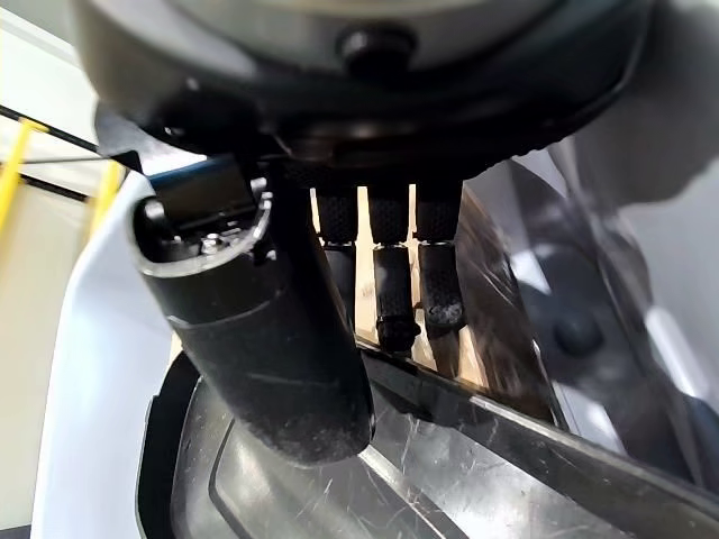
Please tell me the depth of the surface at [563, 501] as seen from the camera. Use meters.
That's 0.083m.
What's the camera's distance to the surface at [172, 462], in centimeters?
Close to 22.3cm.
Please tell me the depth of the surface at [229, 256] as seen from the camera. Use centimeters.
That's 5.7cm.
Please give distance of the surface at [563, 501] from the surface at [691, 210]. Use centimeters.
It comes to 10.9cm.
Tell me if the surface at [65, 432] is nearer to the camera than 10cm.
no
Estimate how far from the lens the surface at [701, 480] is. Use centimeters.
10.6cm or so.
